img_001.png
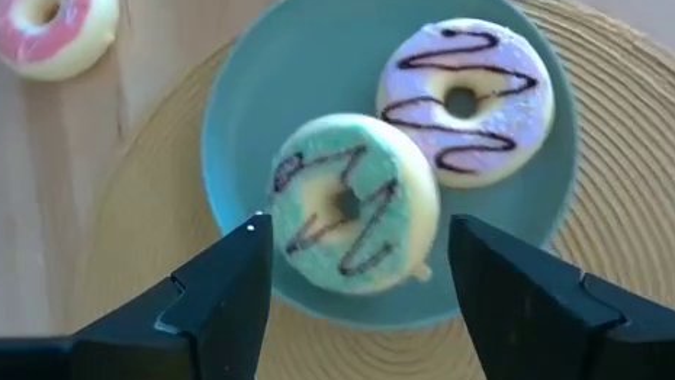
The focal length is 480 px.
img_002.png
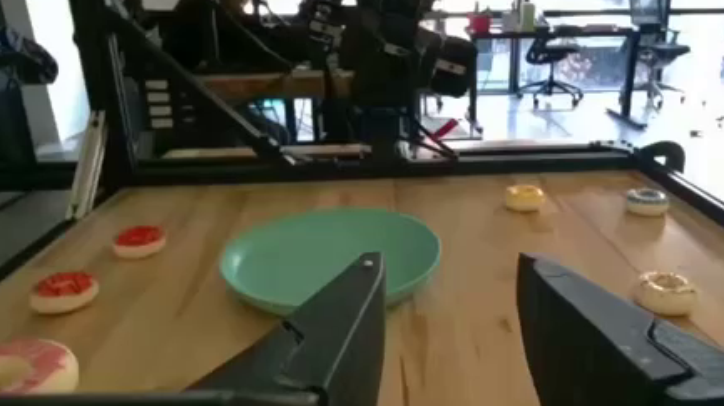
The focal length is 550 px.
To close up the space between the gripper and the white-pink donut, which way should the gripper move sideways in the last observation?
left
